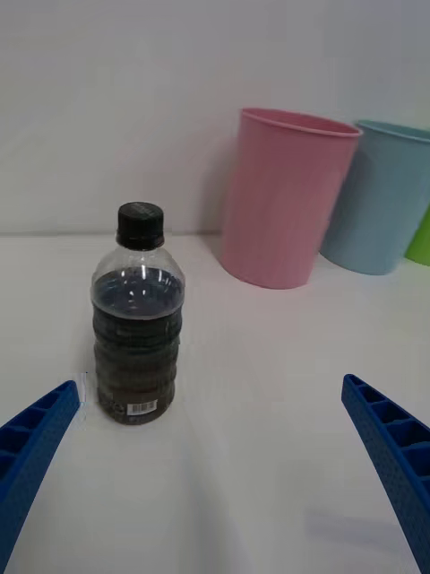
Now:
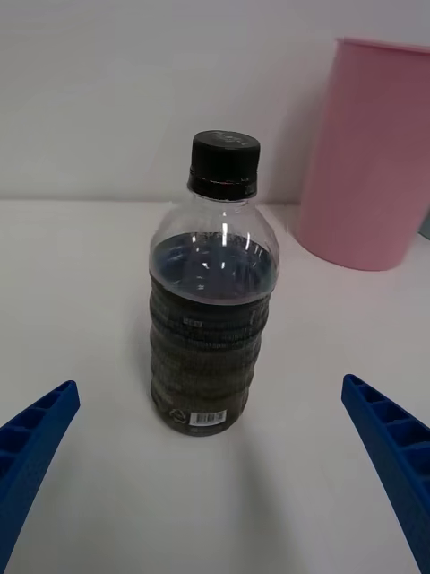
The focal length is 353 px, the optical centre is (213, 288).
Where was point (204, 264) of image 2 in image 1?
[131, 292]
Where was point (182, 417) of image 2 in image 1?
[121, 409]
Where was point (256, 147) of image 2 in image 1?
[160, 215]
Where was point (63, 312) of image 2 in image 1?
[16, 335]
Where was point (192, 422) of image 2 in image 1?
[129, 412]
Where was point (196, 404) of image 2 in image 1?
[131, 396]
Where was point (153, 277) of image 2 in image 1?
[94, 304]
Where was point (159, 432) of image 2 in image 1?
[104, 424]
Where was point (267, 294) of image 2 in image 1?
[176, 310]
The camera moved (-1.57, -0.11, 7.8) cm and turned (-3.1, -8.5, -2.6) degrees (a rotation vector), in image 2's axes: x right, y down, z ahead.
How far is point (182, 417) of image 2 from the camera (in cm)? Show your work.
Same point in image 1: (121, 409)
Lens distortion: small
With the camera's turn undone = (121, 409) rotated by (3.1, 8.5, 2.6) degrees = (172, 382)
Disparity in y = 382 − 417 = -35 px
Pixels from centre = 382 − 288 = 94 px
Depth = (focal length × move down − pixels from centre × move ahead) / disparity = (353 × (-0.11) − 94 × 7.8) / (-35) = (-38.83 − 733.2) / (-35) = -772.03 / (-35) = 22.1 cm
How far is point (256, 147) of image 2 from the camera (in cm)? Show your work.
Same point in image 1: (160, 215)
Lens distortion: small
With the camera's turn undone = (160, 215) rotated by (3.1, 8.5, 2.6) degrees = (216, 195)
Disparity in y = 195 − 147 = 48 px
Pixels from centre = 195 − 288 = -93 px
Depth = (focal length × move down − pixels from centre × move ahead) / disparity = (353 × (-0.11) − (-93) × 7.8) / 48 = (-38.83 − (-725.4)) / 48 = 686.57 / 48 = 14.3 cm
